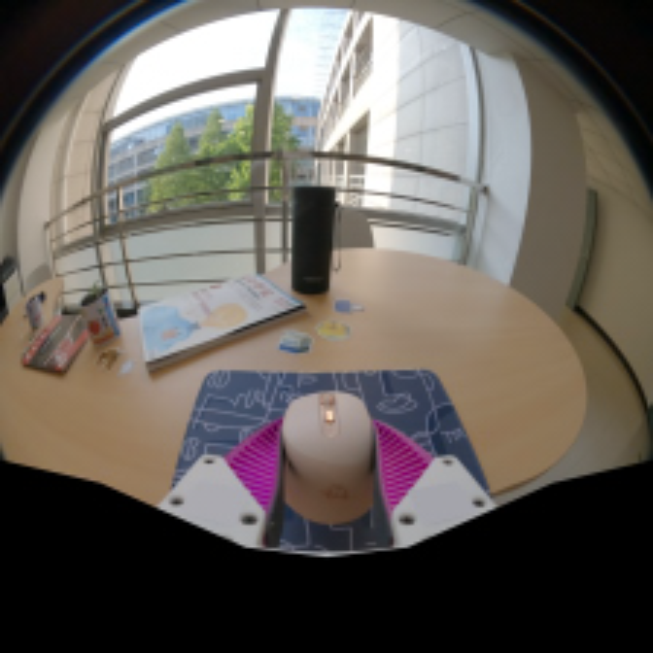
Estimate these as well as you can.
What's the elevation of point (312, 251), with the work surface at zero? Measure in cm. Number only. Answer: 9.1
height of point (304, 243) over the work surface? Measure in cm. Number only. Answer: 10.5
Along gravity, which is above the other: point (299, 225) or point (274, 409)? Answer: point (299, 225)
